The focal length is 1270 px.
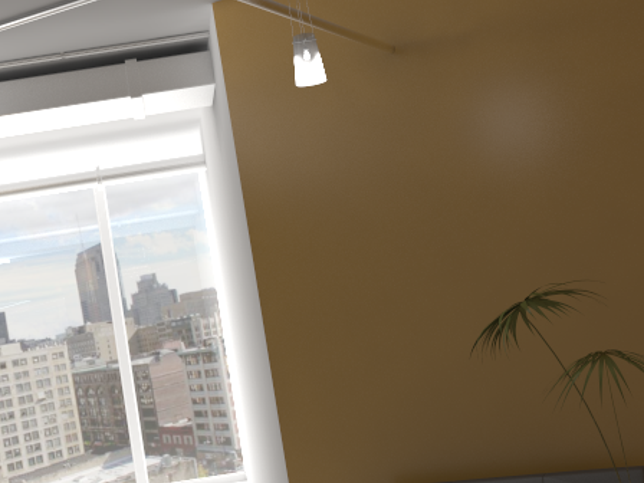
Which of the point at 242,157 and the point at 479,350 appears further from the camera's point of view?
the point at 242,157

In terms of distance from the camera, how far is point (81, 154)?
1579cm

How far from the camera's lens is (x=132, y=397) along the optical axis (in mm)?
17350

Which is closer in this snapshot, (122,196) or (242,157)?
(242,157)

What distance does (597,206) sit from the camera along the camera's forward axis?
28.4 feet

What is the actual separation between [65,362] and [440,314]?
9.41 m

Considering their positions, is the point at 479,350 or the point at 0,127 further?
the point at 0,127

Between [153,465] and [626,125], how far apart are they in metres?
10.5

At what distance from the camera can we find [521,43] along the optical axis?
8837 mm

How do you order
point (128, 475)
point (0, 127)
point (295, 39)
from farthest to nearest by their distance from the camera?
point (128, 475)
point (0, 127)
point (295, 39)

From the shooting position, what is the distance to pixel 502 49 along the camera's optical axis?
888 centimetres

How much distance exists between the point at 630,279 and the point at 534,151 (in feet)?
3.46

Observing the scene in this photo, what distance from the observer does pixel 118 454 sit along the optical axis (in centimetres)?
1730

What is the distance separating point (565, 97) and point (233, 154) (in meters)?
2.64

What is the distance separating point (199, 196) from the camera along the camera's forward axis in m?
17.7

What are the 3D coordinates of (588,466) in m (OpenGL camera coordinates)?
(1.74, -1.48, -8.68)

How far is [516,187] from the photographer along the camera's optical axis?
29.1ft

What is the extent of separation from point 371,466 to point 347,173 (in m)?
2.12

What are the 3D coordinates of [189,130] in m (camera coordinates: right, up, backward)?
(-1.61, 1.35, -15.36)

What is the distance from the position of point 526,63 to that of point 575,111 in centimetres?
47

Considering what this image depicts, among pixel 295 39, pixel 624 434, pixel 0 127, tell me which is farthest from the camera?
pixel 0 127

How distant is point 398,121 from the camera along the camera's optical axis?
9178 millimetres

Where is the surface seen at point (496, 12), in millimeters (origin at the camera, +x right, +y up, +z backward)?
(1188, 1575, -8901)
